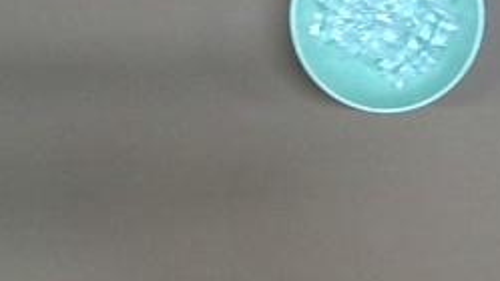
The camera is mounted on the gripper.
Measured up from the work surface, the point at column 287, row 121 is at 0.0 centimetres.
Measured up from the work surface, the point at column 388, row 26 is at 2.4 centimetres.
